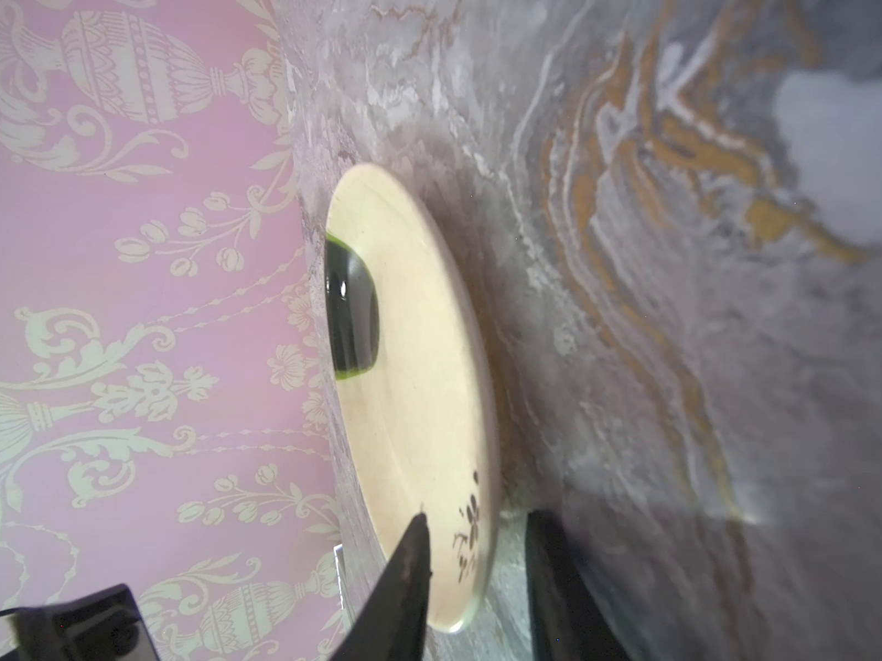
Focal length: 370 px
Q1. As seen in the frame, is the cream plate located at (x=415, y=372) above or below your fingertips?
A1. above

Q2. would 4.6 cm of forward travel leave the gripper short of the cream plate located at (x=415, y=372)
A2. yes

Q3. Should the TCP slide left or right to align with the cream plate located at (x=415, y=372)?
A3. left

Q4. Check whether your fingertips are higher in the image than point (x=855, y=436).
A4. no

